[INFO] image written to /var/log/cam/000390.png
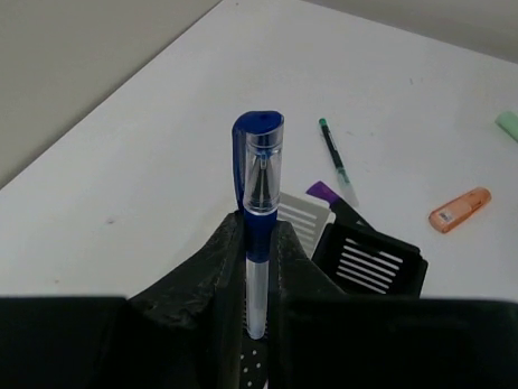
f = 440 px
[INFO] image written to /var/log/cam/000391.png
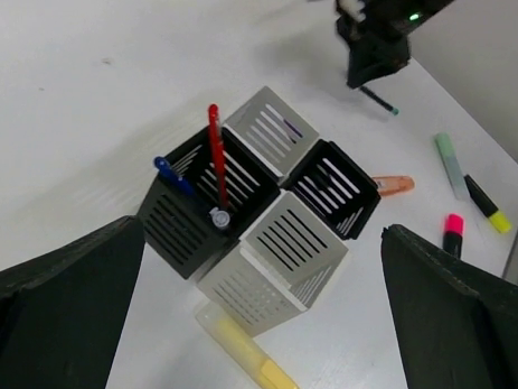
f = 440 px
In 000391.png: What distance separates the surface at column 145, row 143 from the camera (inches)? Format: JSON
{"answer_in": 18.6}

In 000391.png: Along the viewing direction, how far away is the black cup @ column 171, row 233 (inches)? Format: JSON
{"answer_in": 15.0}

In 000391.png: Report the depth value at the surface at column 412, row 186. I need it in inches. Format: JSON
{"answer_in": 24.3}

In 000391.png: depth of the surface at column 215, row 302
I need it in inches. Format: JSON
{"answer_in": 16.3}

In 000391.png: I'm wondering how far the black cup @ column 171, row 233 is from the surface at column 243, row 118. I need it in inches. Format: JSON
{"answer_in": 6.1}

